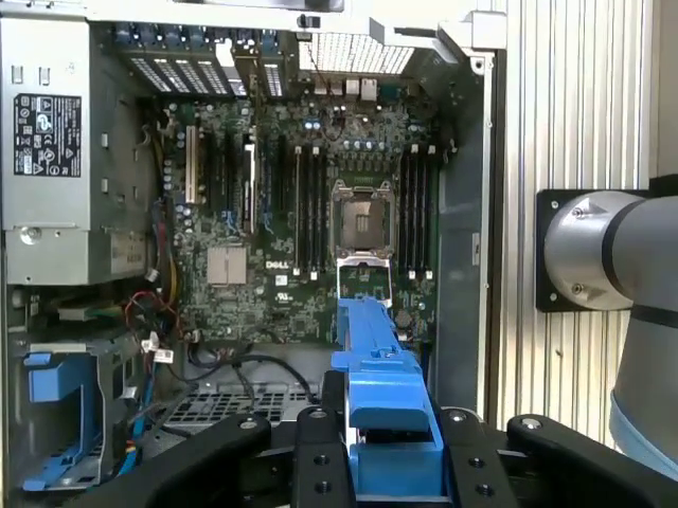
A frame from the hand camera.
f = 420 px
please estimate depth for pixel (x=106, y=23)
Measure in centimetres. 33.2 centimeters
How far is pixel (x=350, y=80) from me, looking through this camera, in centimetres? 46.5 centimeters
what is distance of pixel (x=17, y=331) to the camera
Measure in centimetres. 34.7 centimeters
Quick one: depth of pixel (x=147, y=75), in centimetres? 42.2 centimeters
Less than 20 centimeters from the camera: is that where pixel (x=24, y=173) is? (yes/no) no
Checking: how far is pixel (x=640, y=149) from pixel (x=507, y=388), in centimetres? 36.8 centimeters
please estimate depth for pixel (x=507, y=388)
Measure in centimetres. 55.8 centimeters
how far is pixel (x=350, y=80) from pixel (x=106, y=23) in real life
Measure in centimetres. 23.9 centimeters
